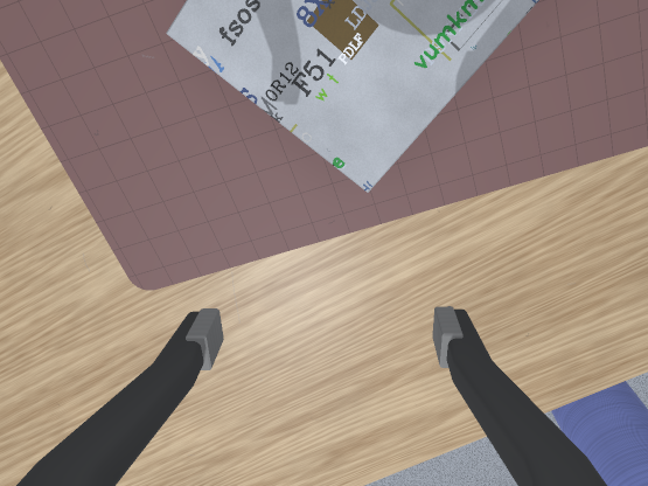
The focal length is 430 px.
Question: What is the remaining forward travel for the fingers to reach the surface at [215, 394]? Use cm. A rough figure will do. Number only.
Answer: 13

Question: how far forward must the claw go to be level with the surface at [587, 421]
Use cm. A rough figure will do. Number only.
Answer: 19

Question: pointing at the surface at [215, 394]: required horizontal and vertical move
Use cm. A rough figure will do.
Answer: left 10 and down 17

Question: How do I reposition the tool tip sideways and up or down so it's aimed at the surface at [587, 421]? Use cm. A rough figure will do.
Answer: right 24 and down 27

